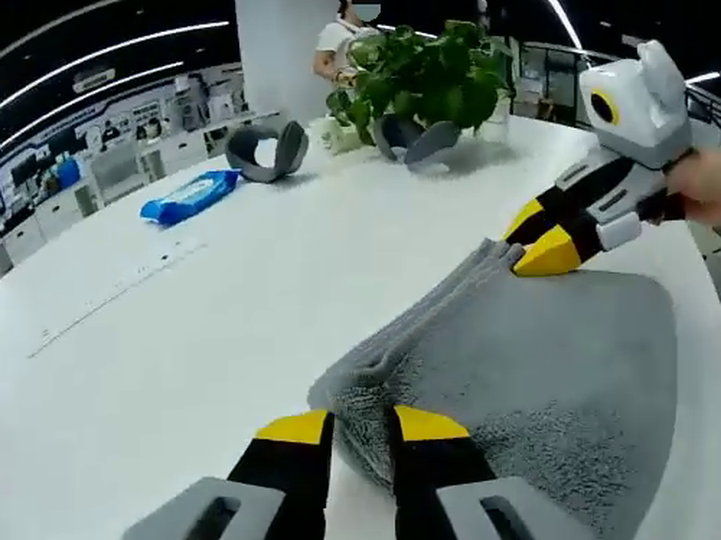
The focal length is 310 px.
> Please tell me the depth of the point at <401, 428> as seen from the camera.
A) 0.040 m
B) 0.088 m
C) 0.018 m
B
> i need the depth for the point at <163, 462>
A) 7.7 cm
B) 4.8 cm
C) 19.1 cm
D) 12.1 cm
D
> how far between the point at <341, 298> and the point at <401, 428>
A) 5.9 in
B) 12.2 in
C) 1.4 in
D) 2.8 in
A
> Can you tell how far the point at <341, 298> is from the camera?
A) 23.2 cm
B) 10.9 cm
A
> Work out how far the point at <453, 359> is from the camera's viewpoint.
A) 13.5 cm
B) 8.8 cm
A
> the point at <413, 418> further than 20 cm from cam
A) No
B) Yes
A
